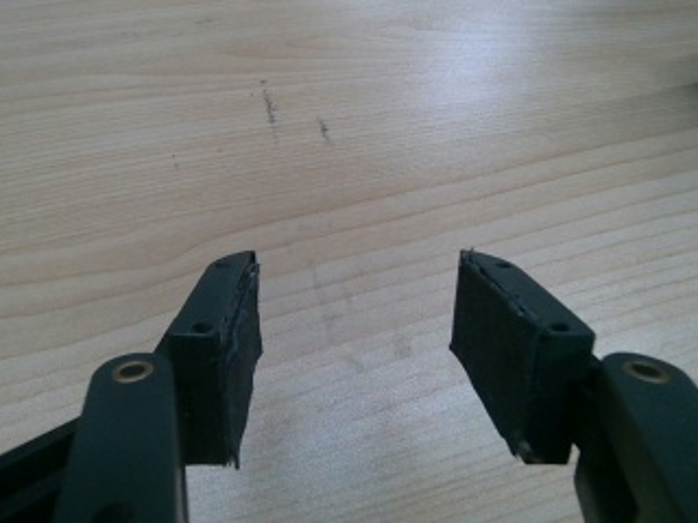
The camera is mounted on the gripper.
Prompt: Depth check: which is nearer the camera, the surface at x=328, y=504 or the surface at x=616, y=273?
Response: The surface at x=328, y=504.

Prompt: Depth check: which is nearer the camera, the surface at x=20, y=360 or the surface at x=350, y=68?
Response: The surface at x=20, y=360.

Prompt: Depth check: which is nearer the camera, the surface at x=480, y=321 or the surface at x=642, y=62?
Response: The surface at x=480, y=321.

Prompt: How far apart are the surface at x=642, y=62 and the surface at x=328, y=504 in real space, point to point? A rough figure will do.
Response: 0.25 meters.

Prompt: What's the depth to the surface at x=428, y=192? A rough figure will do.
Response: 0.19 meters.

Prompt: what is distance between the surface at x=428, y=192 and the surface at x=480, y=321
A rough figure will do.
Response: 0.10 meters.

